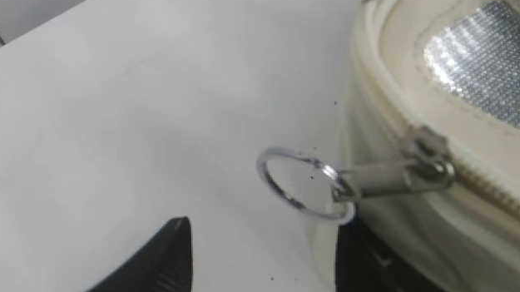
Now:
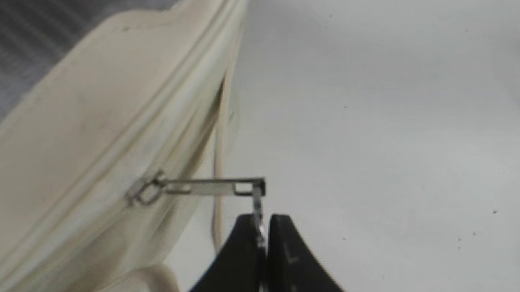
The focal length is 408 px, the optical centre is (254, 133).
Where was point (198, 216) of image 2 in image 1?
out of view
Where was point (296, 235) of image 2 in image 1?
on the gripper
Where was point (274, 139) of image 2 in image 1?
out of view
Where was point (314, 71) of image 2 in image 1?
out of view
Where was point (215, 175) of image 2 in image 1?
out of view
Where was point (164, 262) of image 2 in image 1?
out of view
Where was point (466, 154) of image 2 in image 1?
out of view
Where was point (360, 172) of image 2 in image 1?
out of view
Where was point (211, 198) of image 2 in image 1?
out of view
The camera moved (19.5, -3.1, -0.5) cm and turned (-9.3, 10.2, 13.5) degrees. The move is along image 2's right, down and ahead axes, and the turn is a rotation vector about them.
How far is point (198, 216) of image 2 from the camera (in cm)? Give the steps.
In image 1: out of view, so can't triangulate
Depth ≈ 23.4 cm
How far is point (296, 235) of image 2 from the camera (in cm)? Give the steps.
In image 1: it moves with the camera, so can't triangulate
Depth ≈ 10.3 cm
